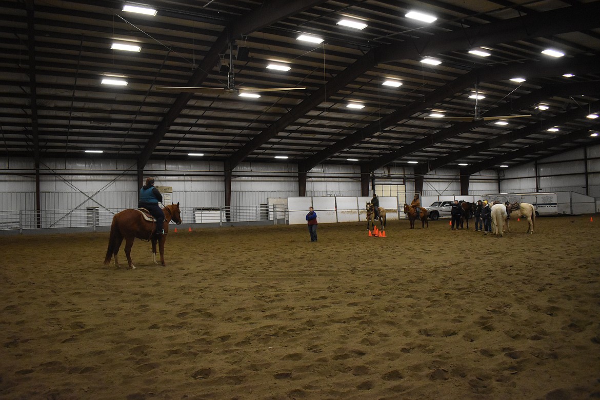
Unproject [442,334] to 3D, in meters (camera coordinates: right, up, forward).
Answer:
(1.56, -1.47, 4.34)

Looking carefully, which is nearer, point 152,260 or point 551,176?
point 152,260

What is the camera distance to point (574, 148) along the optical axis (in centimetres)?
4372

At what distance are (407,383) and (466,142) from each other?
38892 mm

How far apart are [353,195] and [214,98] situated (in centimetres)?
2159

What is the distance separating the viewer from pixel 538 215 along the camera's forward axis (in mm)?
34594

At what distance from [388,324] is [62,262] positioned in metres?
9.09

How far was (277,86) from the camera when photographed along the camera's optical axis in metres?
21.7

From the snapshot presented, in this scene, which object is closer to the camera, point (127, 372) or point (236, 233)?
point (127, 372)

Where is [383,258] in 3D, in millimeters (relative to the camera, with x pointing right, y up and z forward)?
(2136, -1483, 10117)

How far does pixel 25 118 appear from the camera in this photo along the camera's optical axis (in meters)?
22.6

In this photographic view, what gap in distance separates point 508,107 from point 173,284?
88.5ft

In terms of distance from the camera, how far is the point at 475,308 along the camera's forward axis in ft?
17.2

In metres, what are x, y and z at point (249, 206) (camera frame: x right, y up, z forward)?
(-4.47, -0.61, 35.12)

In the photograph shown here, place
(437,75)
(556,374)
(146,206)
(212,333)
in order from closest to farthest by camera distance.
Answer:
(556,374) → (212,333) → (146,206) → (437,75)

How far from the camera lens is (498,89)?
2502 cm

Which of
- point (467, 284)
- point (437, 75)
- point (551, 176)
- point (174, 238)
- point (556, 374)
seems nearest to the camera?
point (556, 374)

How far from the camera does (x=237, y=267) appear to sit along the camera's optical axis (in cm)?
912

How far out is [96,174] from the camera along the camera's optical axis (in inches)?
1156

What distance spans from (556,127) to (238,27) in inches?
1329

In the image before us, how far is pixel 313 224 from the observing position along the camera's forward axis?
15.5 metres

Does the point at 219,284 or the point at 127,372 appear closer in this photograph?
the point at 127,372

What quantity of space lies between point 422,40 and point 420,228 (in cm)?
1021
